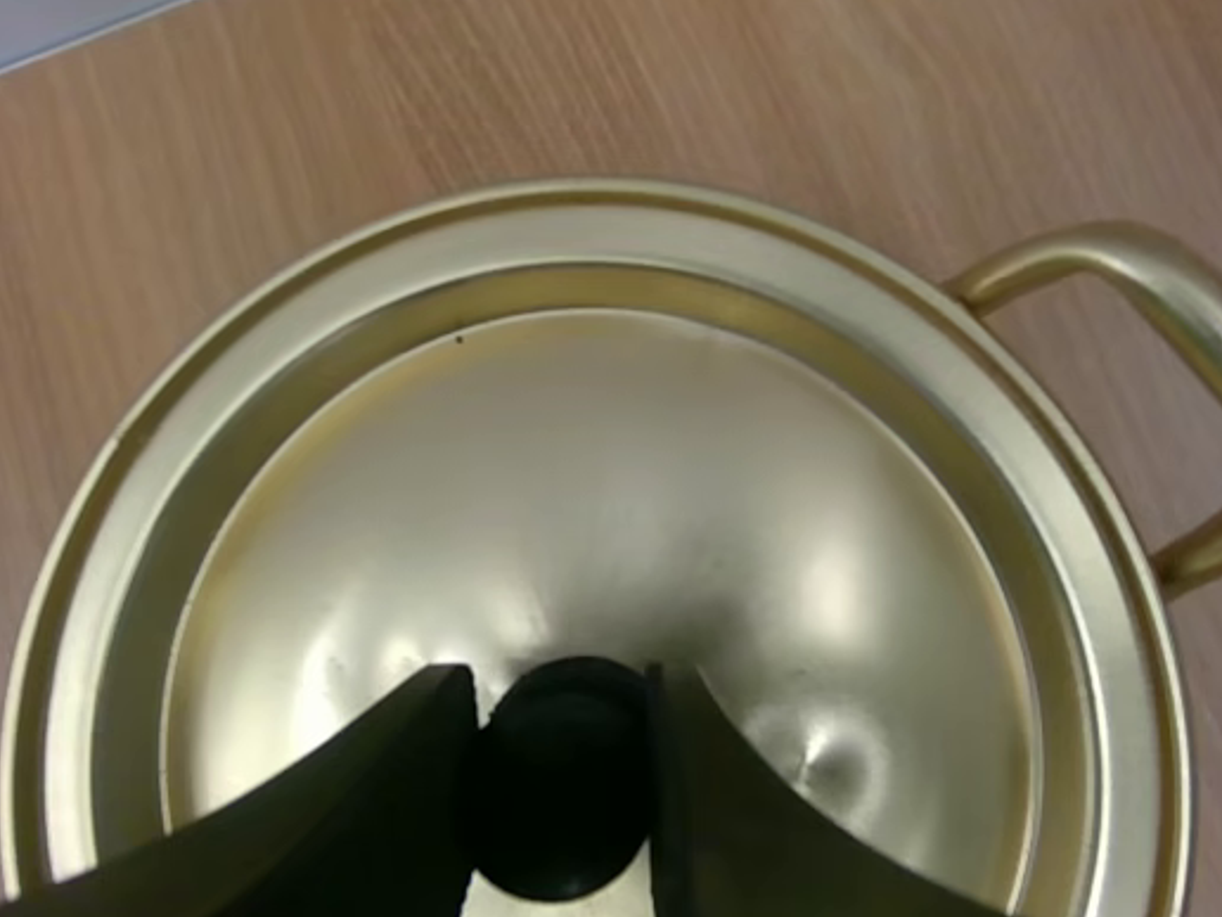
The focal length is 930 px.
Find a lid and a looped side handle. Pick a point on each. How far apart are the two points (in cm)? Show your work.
Lid: at (531, 425), depth ≈ 14.9 cm
Looped side handle: at (1168, 283), depth ≈ 11.3 cm
Offset across the image ≈ 8.5 cm
Depth offset = 14.9 - 11.3 = 3.6 cm
Total distance = sqrt(offset across the image^2 + depth offset^2) = sqrt(8.5^2 + 3.6^2) = 9.2 cm
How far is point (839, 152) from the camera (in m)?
0.211
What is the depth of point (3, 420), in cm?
22.3
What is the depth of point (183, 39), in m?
0.226
